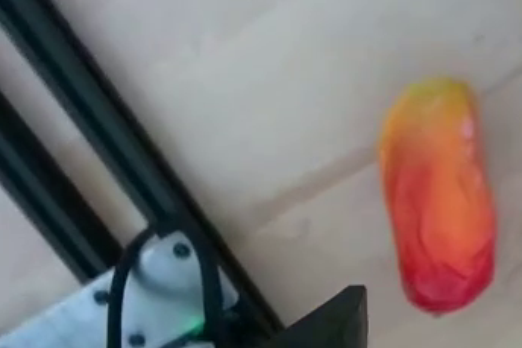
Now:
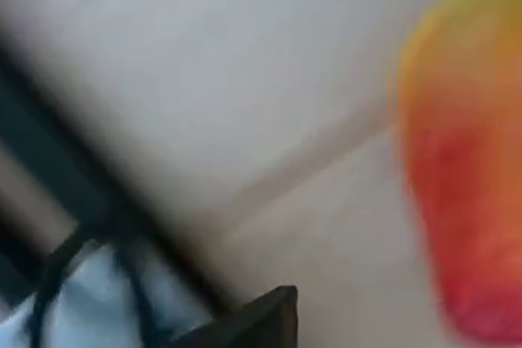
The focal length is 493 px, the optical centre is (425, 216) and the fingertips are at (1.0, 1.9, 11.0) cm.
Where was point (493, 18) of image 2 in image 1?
[441, 100]
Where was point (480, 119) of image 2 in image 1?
[431, 160]
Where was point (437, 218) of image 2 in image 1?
[402, 224]
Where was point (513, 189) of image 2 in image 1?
[450, 205]
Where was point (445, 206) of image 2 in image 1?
[408, 216]
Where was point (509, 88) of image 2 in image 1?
[448, 142]
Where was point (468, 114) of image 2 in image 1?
[423, 157]
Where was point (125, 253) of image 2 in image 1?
[182, 243]
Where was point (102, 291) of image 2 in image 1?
[162, 270]
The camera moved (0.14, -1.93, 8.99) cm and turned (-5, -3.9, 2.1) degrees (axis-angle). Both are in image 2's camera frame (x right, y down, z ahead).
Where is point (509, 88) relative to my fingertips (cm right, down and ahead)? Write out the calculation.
Match in image 1: (448, 142)
Lens distortion: small
With the camera's turn undone = (448, 142) rotated by (5, 3.9, -2.1) degrees = (479, 95)
Disparity in x = 479 - 509 = -30 px
Pixels from centre = 479 - 425 = 54 px
Depth = (focal length * move right - pixels from centre * move ahead) / disparity = (493 * 0.14 - 54 * 8.99) / (-30) = (69.02 - 485.46) / (-30) = -416.44 / (-30) = 13.9 cm
Right of the camera = (x - centre x) * depth / focal length = (509 - 425) * 13.9 / 493 = 2.4 cm
Down from the camera = (y - centre y) * depth / focal length = (88 - 216) * 13.9 / 493 = -3.6 cm
Offset = (right, down, depth) - fingertips = (2.4, -3.6, 13.9) - (1.0, 1.9, 11.0) = (1.4, -5.5, 2.9) cm
Between the fingers? no
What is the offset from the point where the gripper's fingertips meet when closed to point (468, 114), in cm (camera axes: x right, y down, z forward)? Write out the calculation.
Match in image 1: (423, 157)
Lens distortion: small
With the camera's turn undone = (423, 157) rotated by (5, 3.9, -2.1) degrees = (454, 112)
Disparity in x = 454 - 468 = -14 px
Pixels from centre = 454 - 425 = 29 px
Depth = (focal length * move right - pixels from centre * move ahead) / disparity = (493 * 0.14 - 29 * 8.99) / (-14) = (69.02 - 260.71) / (-14) = -191.69 / (-14) = 13.7 cm
Right of the camera = (x - centre x) * depth / focal length = (468 - 425) * 13.7 / 493 = 1.2 cm
Down from the camera = (y - centre y) * depth / focal length = (114 - 216) * 13.7 / 493 = -2.8 cm
Offset = (right, down, depth) - fingertips = (1.2, -2.8, 13.7) - (1.0, 1.9, 11.0) = (0.2, -4.7, 2.7) cm
Between the fingers? no
